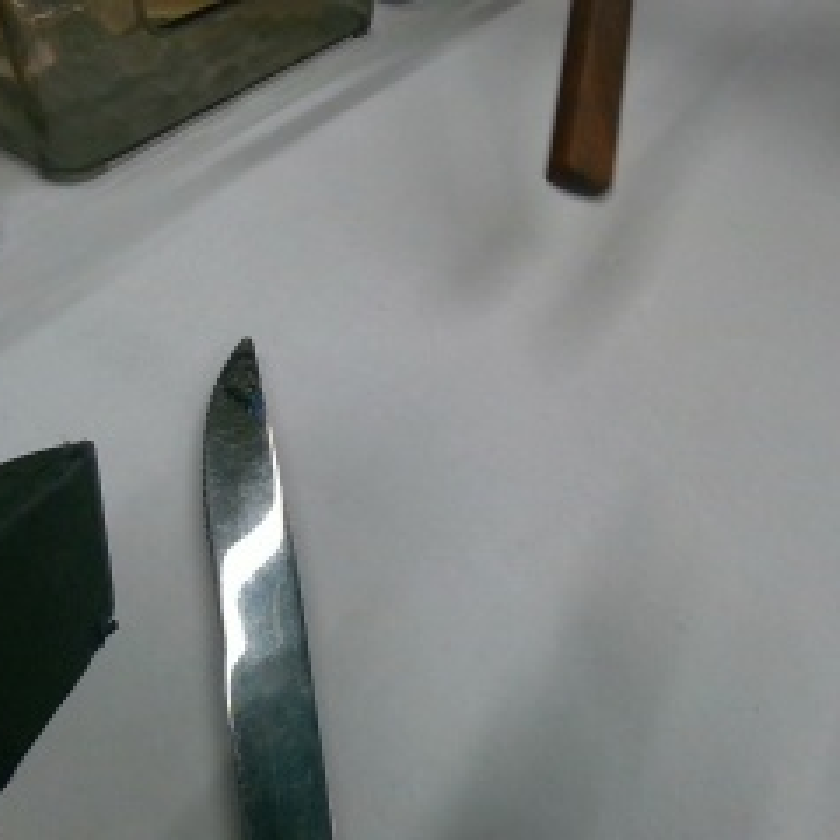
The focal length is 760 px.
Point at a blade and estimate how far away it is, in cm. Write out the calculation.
Position in the image: (267, 663)
Edges: (223, 598), (296, 588)
Span in pixels = sqrt((296 - 223)^2 + (598 - 588)^2) = 74 px
Actual span: about 1.3 cm
Distance from the camera = focal length * actual span / span in pixels = 760 * 1.3 / 74 = 13.4 cm
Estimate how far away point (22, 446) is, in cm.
15.6
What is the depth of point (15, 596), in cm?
7.2
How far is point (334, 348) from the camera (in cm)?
18.3
